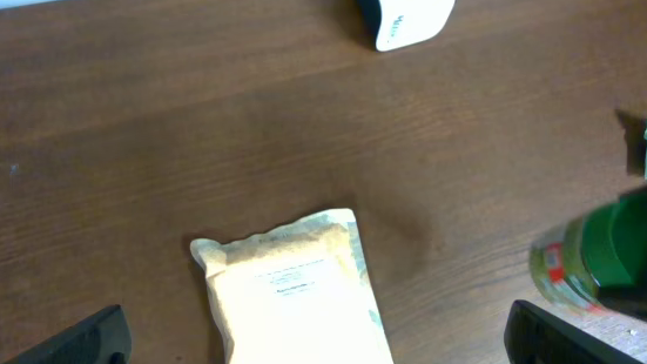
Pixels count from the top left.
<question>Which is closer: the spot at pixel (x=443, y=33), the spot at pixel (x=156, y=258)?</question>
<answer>The spot at pixel (x=156, y=258).</answer>
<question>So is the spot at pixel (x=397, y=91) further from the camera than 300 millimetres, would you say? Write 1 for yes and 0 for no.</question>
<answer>1</answer>
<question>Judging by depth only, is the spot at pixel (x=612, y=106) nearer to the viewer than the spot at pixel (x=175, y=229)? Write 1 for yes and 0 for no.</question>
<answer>0</answer>
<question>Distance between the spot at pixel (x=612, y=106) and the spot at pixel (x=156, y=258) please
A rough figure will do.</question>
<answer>545 millimetres.</answer>
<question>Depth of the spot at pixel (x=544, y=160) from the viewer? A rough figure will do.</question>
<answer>429 millimetres.</answer>
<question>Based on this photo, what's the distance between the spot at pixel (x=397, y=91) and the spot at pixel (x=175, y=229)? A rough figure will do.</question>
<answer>271 millimetres.</answer>
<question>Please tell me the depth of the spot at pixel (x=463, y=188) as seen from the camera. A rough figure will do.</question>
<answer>403 millimetres.</answer>
